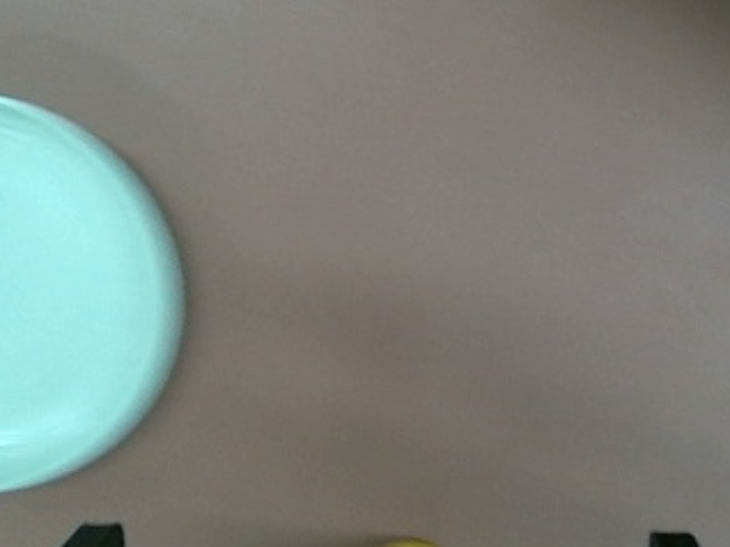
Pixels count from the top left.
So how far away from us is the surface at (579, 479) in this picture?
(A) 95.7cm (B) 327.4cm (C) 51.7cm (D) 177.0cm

C

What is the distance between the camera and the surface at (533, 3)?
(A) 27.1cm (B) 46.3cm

B

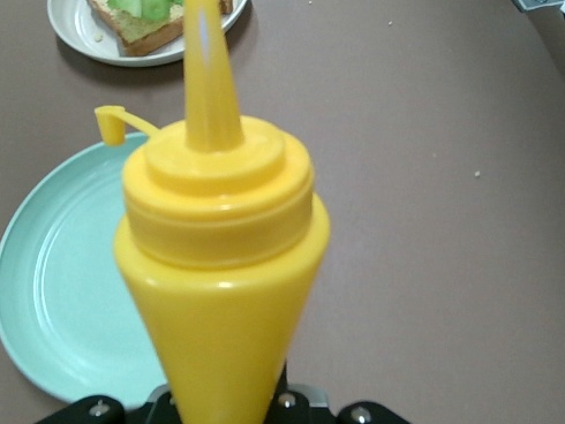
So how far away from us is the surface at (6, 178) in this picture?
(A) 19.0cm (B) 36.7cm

B

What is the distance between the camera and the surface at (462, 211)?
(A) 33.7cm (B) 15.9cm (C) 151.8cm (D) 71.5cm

A

